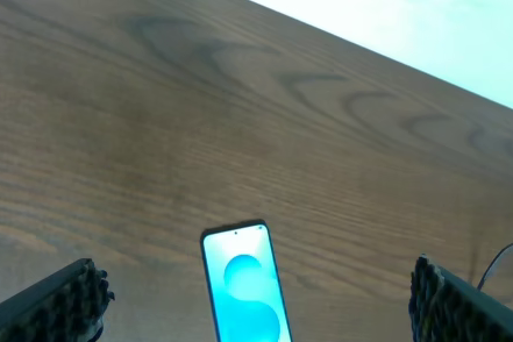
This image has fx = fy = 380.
<question>the phone seen at (253, 327) relative to the jaws, all three axes please
Reply in plain English.</question>
<answer>0.4 in to the left, 9.8 in down and 7.4 in forward.</answer>
